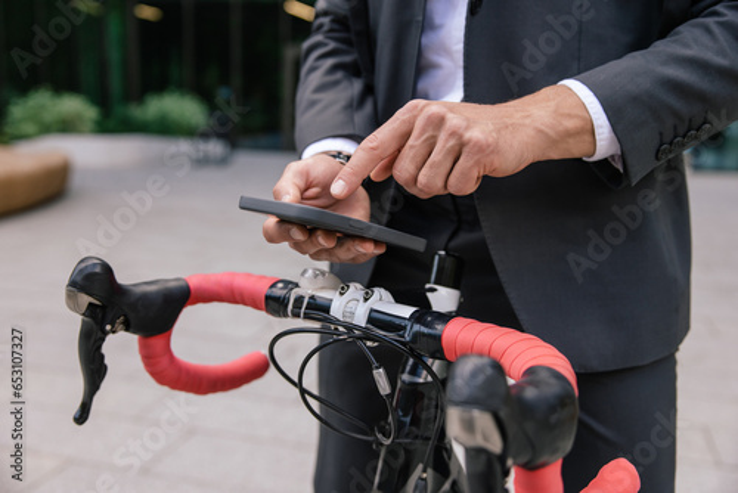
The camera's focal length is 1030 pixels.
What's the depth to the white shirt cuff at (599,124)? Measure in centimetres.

Estimated at 81.8 cm.

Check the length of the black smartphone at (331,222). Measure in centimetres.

Probably 14.3 cm.

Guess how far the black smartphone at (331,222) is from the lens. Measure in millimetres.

Estimated at 777 mm.

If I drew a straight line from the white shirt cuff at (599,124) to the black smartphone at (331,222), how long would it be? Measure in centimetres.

approx 23.1 cm

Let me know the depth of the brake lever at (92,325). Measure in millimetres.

It's roughly 828 mm from the lens.

